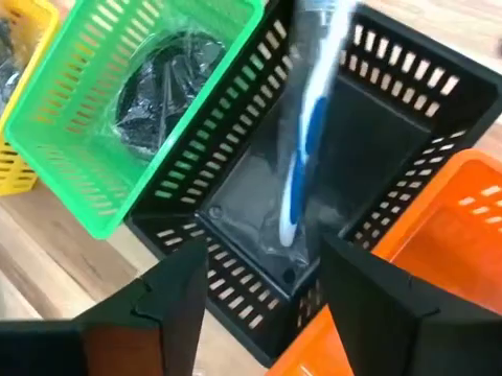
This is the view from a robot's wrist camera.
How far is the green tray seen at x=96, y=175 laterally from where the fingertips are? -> Left 0.108 meters
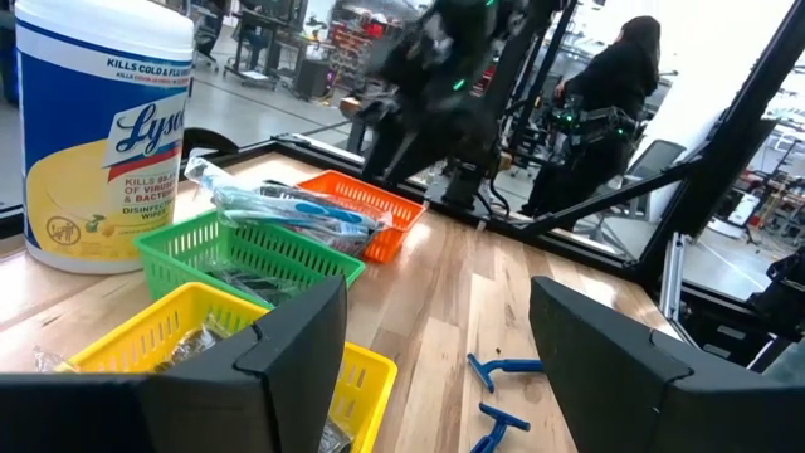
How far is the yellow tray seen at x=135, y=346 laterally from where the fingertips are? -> Left 0.169 meters
